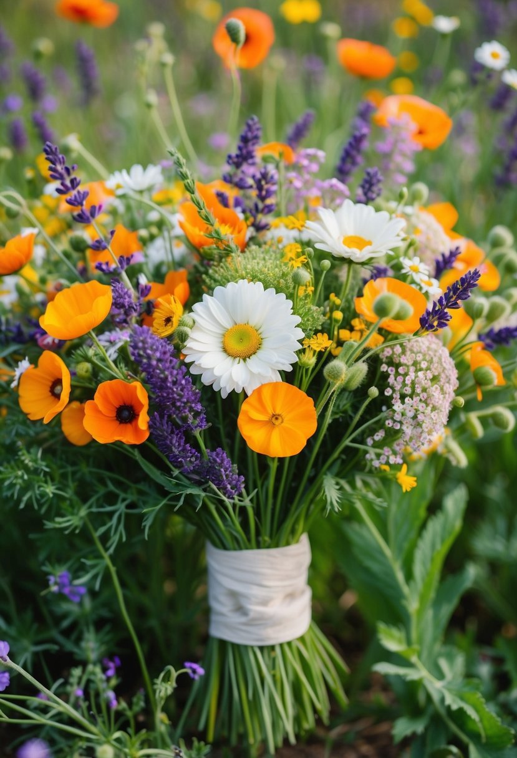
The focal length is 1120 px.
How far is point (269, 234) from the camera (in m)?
0.743
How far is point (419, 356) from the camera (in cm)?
67.9
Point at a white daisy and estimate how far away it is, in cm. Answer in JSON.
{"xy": [242, 336], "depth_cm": 64.4}
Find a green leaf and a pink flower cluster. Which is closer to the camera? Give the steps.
Green leaf: pixel (435, 547), depth ≈ 82.7 cm
Pink flower cluster: pixel (415, 398), depth ≈ 66.6 cm
Comparison: 66.6 < 82.7
Answer: pink flower cluster
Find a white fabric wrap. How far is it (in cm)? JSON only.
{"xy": [259, 593], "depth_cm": 75.4}
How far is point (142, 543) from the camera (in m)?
0.848
